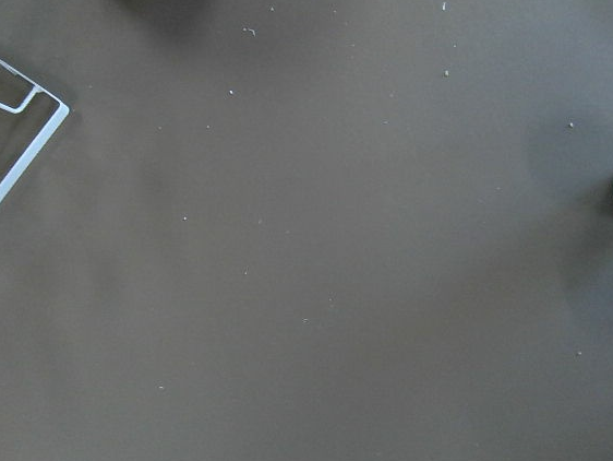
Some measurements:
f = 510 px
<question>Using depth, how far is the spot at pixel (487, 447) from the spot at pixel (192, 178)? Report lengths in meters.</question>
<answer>Straight line: 0.315 meters.</answer>
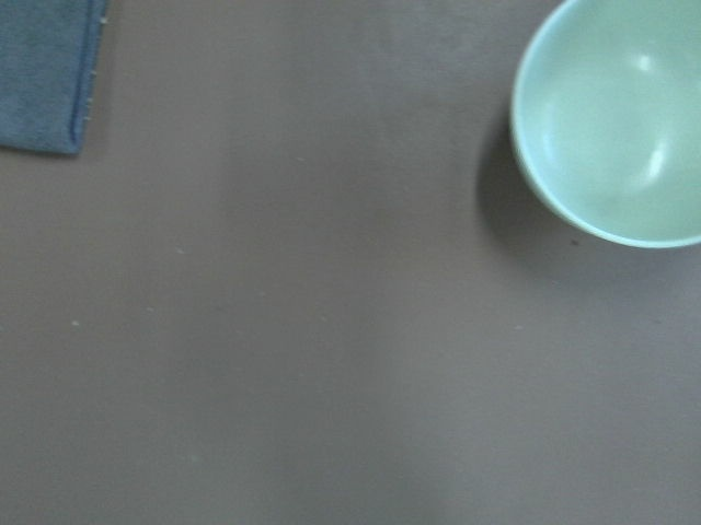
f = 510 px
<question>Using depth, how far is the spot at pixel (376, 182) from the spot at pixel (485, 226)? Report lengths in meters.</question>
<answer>Straight line: 0.070 meters.</answer>
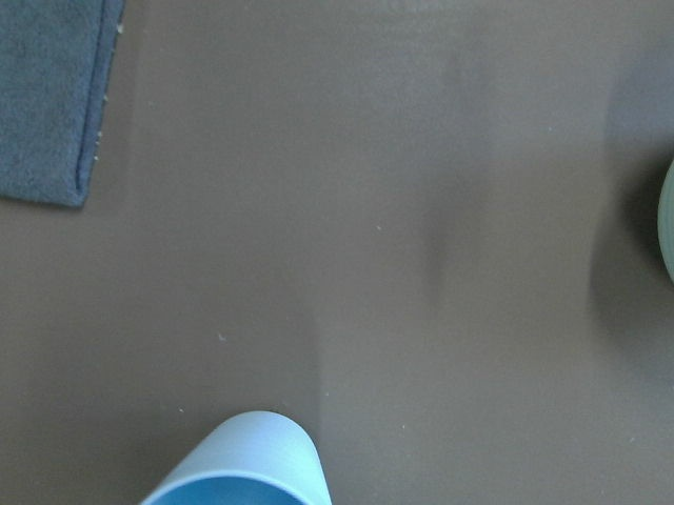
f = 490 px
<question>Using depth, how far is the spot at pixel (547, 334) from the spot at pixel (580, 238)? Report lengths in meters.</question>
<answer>Straight line: 0.050 meters.</answer>
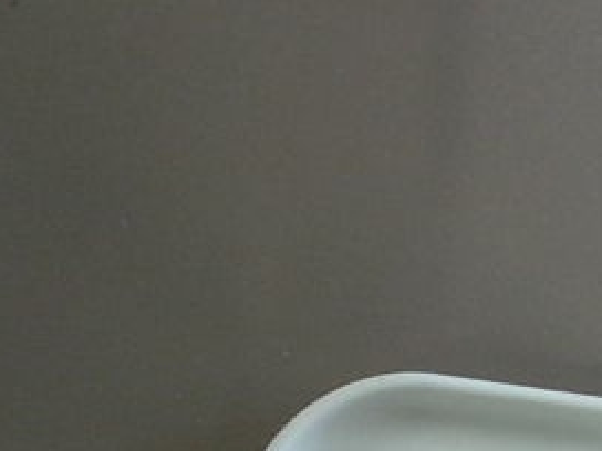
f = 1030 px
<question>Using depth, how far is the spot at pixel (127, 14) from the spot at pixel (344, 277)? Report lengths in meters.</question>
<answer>Straight line: 0.071 meters.</answer>
